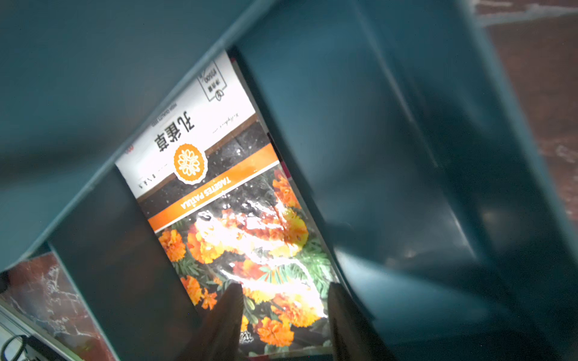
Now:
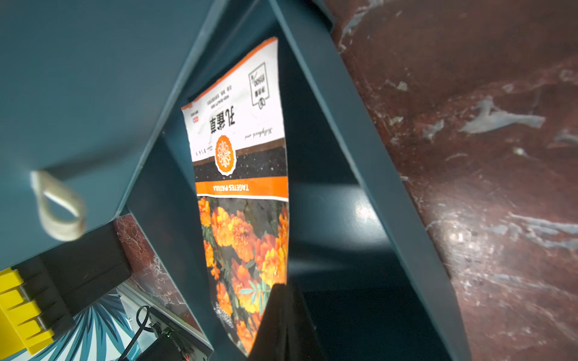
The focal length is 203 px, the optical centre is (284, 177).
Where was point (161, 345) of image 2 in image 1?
out of view
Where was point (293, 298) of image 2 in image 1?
moved
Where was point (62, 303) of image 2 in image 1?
out of view
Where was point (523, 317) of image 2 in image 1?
out of view
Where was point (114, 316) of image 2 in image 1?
out of view
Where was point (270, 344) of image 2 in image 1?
on the gripper
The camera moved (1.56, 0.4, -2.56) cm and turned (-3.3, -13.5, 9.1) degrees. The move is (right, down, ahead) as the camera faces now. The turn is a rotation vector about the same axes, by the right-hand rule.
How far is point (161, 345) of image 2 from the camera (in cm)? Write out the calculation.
Match in image 1: out of view, so can't triangulate
Depth by eye ≈ 37.1 cm
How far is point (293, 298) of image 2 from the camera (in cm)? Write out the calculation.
Match in image 1: it moved, so can't triangulate
Depth by eye ≈ 8.2 cm
